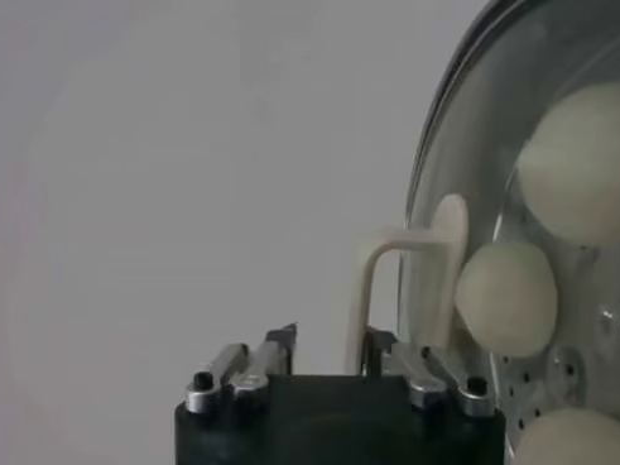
Input: Relative to point 552,183, how far back does point 376,70 sit? Reply in plain English.
Output: Compared with point 552,183, point 376,70 is farther from the lens by 32.3 cm.
Input: Determine whether point 586,370 or point 206,95 is closer to the camera. Reply in plain English.
Output: Between point 586,370 and point 206,95, the one that comes first in depth is point 586,370.
Input: how far between point 552,183 and point 586,370
Reply in plain English.
Output: A string stretched from point 552,183 to point 586,370 would measure 10.6 cm.
Input: What's the depth of point 3,316 in this frame? Reply in plain English.
Output: The estimated depth of point 3,316 from the camera is 52.2 cm.
Input: Depth order question: does point 144,359 come after point 554,417 going away from the camera? Yes or no?
Output: yes
Input: Judging from the image, how far is point 144,359 from point 206,95? Reply in plain English.
Output: The Euclidean distance from point 144,359 to point 206,95 measures 34.5 cm.
Input: I'm wondering how far point 554,417 is from point 3,316. Reply in plain English.
Output: From point 3,316 to point 554,417 it is 60.2 cm.
